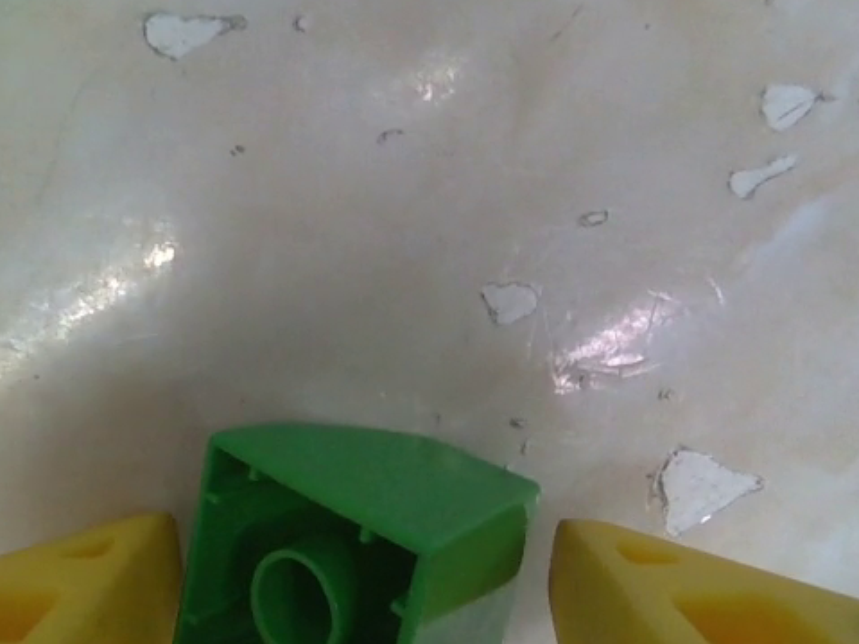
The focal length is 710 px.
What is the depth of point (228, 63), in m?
0.087
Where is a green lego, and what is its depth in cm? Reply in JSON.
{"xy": [355, 562], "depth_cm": 8.1}
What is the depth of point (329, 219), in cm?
9.2
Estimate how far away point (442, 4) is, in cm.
8.9
